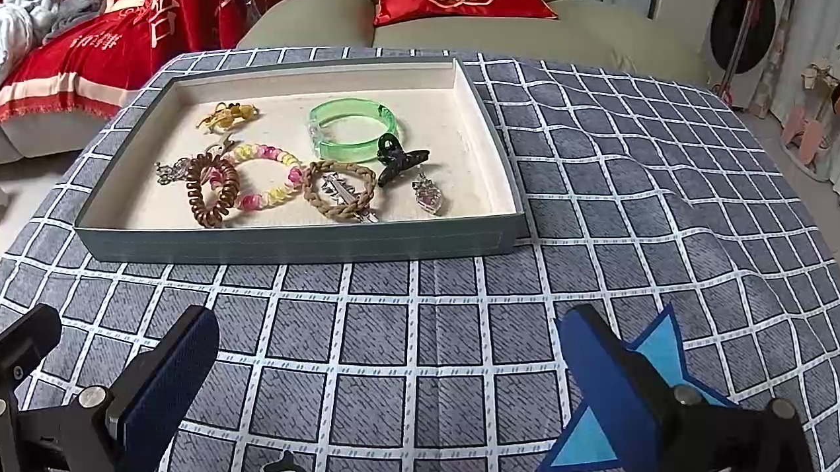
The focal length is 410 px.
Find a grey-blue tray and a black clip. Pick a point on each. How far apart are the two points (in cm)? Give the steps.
Grey-blue tray: pixel (294, 247), depth ≈ 22.5 cm
Black clip: pixel (400, 158), depth ≈ 28.0 cm
Gap across the image ≈ 8.2 cm
Depth gap = 28.0 - 22.5 = 5.5 cm
Total distance = √(gap across the image² + depth gap²) = √(8.2² + 5.5²) = 9.9 cm
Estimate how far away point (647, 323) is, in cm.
19.7
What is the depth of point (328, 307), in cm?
21.6
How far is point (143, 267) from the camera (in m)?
0.23
